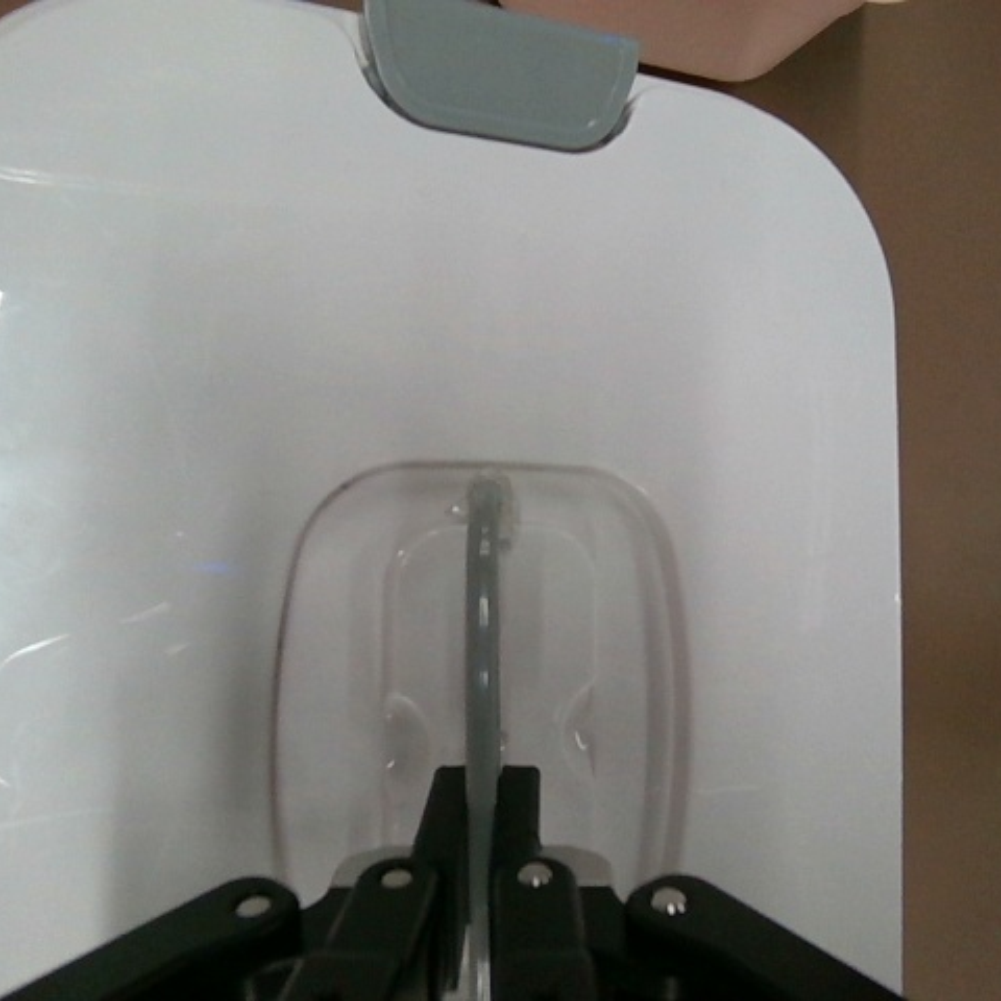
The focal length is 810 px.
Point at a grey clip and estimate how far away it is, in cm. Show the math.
Pixel: (466, 67)
Endpoints: (369, 50), (628, 95)
Span in the image = sqrt((628 - 369)^2 + (95 - 50)^2) = 263 px
True span ≈ 6.7 cm
Distance from the camera = focal length * true span / span in the image = 810 * 6.7 / 263 = 20.6 cm
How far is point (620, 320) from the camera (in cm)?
21.7
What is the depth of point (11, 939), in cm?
16.6
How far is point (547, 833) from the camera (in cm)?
20.7
